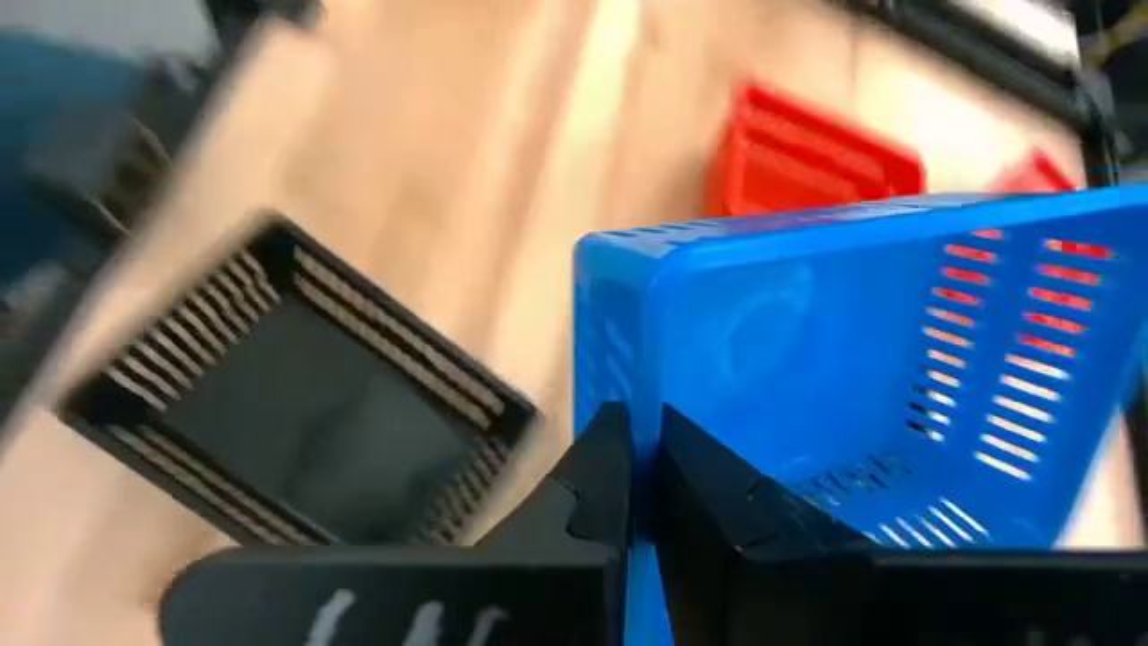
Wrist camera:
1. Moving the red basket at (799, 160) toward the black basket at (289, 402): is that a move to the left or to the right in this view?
left
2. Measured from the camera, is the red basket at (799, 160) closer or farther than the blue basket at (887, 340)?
farther
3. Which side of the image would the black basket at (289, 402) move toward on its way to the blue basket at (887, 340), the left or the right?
right
